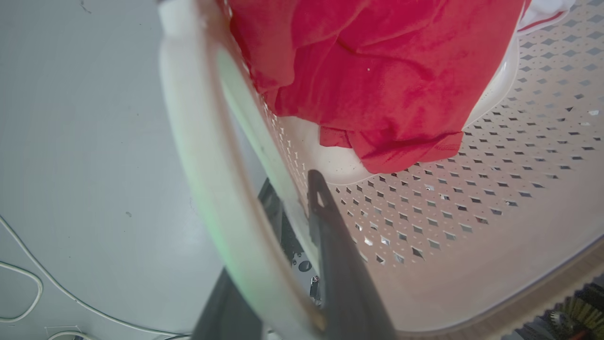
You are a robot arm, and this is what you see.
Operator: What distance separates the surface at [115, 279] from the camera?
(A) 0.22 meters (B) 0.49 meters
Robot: B
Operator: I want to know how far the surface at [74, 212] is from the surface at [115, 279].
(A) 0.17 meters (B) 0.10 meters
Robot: A
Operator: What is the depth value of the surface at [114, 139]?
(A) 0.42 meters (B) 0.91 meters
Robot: A
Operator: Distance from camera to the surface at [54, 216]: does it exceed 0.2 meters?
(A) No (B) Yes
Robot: B
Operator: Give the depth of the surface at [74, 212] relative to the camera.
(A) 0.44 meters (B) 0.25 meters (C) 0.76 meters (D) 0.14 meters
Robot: A
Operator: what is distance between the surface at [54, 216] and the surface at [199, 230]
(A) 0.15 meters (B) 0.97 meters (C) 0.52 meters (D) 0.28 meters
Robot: D
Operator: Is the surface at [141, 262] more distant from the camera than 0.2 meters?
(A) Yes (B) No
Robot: A
